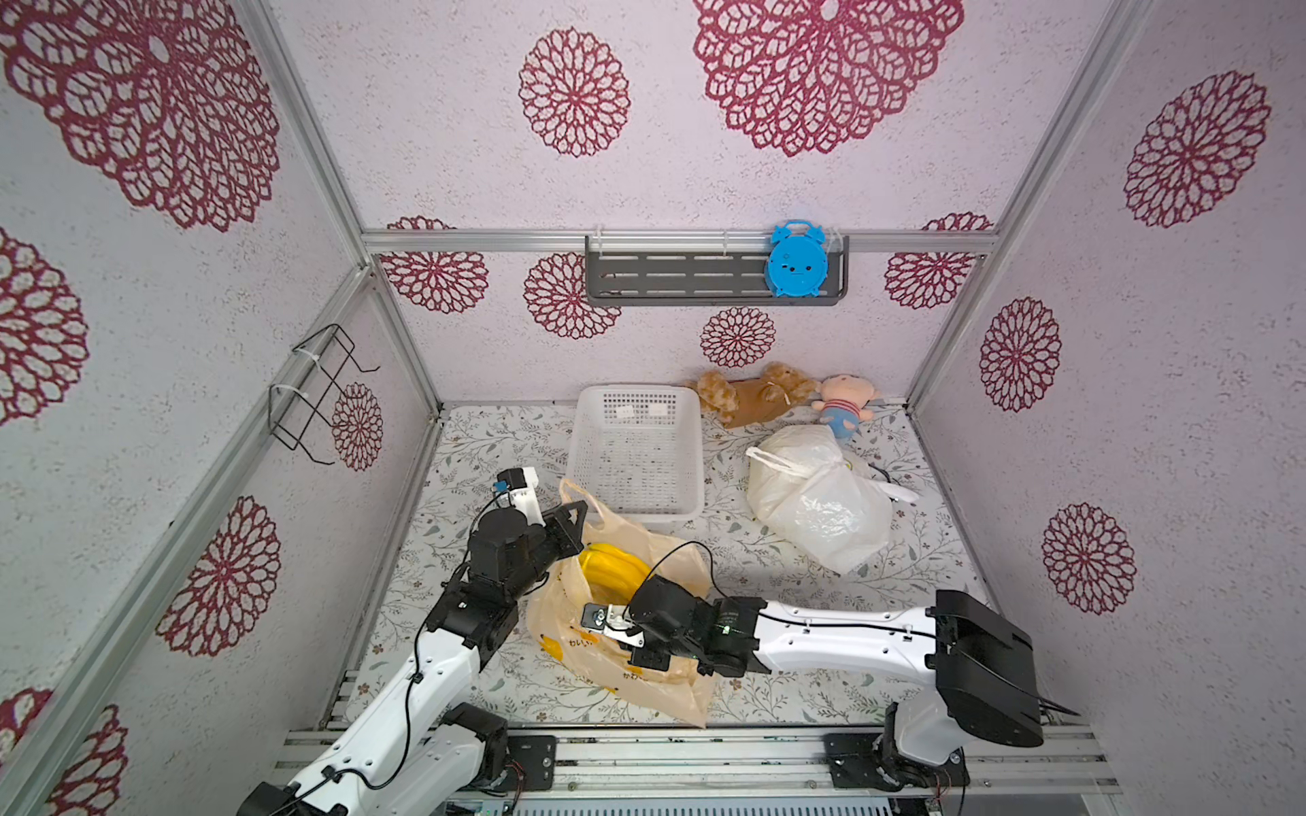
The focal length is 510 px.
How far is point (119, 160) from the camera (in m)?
0.535
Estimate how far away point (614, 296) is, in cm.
106.3
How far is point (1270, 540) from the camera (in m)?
0.562
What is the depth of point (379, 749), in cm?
44.4
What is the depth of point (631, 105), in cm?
79.4
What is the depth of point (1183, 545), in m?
0.659
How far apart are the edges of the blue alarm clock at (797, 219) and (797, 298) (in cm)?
15.6
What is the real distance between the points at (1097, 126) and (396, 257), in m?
1.198
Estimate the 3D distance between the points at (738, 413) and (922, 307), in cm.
44.9
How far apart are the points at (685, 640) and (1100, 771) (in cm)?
70.1
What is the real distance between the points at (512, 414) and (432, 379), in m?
0.212
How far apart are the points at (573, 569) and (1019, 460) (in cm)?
83.3
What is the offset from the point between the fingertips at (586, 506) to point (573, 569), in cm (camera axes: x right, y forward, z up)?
-1.6, -2.5, -9.3
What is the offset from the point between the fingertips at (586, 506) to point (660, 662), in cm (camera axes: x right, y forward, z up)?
11.3, -8.5, -20.8
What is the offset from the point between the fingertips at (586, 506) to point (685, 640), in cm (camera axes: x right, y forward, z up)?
14.1, -20.4, -13.4
